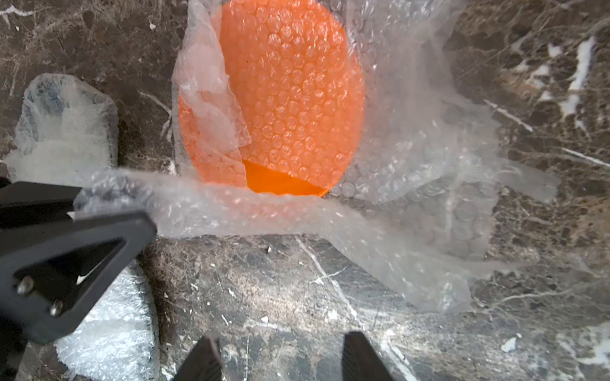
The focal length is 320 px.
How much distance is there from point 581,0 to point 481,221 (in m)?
0.12

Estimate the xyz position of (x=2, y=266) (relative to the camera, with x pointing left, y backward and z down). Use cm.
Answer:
(13.7, -13.9, 3.2)

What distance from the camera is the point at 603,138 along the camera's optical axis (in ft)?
0.61

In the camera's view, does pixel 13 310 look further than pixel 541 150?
No

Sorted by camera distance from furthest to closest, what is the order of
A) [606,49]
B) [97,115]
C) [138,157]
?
1. [138,157]
2. [97,115]
3. [606,49]

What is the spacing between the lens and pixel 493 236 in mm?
213

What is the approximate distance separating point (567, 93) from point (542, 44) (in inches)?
1.13

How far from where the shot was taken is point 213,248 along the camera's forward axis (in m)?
0.29

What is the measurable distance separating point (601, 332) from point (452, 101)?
0.15 meters

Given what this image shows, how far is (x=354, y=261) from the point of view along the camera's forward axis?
0.804 feet

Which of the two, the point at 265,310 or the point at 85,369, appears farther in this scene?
the point at 85,369

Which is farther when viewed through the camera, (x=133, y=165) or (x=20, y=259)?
(x=133, y=165)

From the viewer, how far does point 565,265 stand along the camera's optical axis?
0.20 meters

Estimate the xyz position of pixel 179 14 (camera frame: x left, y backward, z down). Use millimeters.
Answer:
(108, -262, -141)

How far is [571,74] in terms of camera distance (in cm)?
18.5

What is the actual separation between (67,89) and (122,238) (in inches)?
8.19

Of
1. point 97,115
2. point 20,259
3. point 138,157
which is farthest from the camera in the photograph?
point 138,157

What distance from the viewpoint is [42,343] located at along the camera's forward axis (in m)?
0.17

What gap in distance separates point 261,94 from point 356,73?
7.1 centimetres

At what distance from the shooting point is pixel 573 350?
0.689 feet

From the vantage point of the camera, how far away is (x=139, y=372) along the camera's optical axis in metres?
0.31

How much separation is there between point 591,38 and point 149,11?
0.31 metres

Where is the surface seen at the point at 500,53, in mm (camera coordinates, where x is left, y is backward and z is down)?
(-113, -194, -75)
